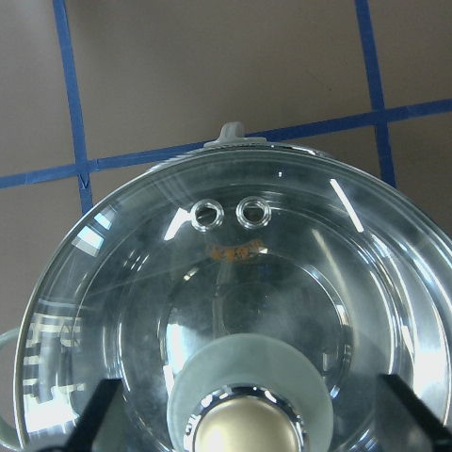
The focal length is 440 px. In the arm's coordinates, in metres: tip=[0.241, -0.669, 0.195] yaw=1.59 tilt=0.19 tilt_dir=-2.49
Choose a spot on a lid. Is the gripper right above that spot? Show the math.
Lid: at (263, 261)
Going straight down, the gripper lands at: (247, 386)
Error right in the picture ≈ 0.007 m
Error up in the picture ≈ 0.044 m
Picture right, in the arm's axes = (cos(yaw), sin(yaw)) = (cos(1.59), sin(1.59)) = (-0.019, 1.000)
Picture up, in the arm's axes = (-sin(yaw), cos(yaw)) = (-1.000, -0.019)
Move = error right · picture right + error up · picture up = 0.007 · (-0.019, 1.000) + 0.044 · (-1.000, -0.019) = (-0.044, 0.006) m
Goal = tip + move = (0.241, -0.669) + (-0.044, 0.006) = (0.197, -0.663) m
Distance to move = √((-0.044)² + 0.006²) = 0.044 m
Lined up (within 0.02 m)? 0.044 ≥ 0.02, so no
